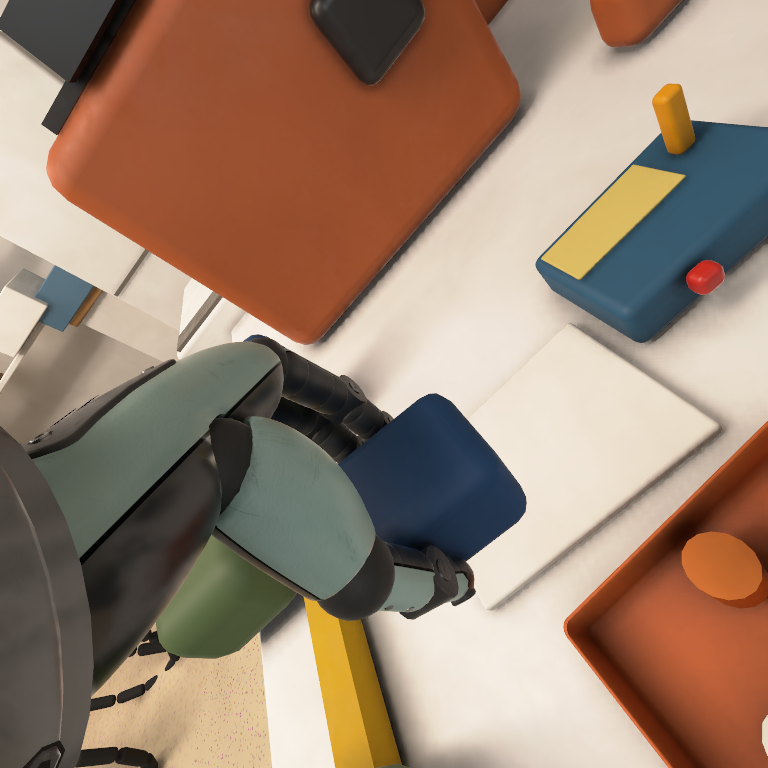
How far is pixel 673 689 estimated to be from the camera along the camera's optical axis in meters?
0.31

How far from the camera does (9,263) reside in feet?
9.65

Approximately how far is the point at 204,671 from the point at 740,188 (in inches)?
97.24

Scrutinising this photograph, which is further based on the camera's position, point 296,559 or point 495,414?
point 495,414

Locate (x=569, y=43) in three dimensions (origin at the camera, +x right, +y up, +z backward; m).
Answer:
(0.358, 0.658, -0.801)

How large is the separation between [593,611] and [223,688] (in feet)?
6.67

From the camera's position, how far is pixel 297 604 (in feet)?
2.06

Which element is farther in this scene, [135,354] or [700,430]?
[135,354]

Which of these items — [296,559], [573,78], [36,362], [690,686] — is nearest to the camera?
[296,559]

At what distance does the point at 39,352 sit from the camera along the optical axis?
333.7 cm

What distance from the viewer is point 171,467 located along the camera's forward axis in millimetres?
62

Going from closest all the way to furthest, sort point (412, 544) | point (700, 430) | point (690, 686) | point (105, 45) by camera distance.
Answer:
point (412, 544) < point (690, 686) < point (700, 430) < point (105, 45)

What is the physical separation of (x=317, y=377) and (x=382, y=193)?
0.74 meters

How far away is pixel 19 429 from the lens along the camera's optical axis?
364.0 centimetres

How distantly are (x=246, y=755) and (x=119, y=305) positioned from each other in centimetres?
263.9

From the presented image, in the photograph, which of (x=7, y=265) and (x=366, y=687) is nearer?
(x=366, y=687)

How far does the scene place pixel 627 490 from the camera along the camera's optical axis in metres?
0.38

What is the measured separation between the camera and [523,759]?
1.175 feet

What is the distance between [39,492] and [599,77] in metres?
0.93

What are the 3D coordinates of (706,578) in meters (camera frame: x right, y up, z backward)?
(0.224, -0.135, -0.288)

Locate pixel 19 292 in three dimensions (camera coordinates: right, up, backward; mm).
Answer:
(-2199, 552, -2501)

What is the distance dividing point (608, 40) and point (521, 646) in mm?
885

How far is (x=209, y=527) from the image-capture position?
67 millimetres
